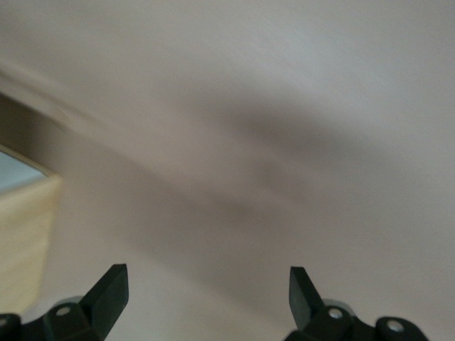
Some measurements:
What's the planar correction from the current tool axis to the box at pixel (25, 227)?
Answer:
left by 0.253m and down by 0.035m
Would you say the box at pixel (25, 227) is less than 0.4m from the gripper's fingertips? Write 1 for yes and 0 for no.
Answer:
1
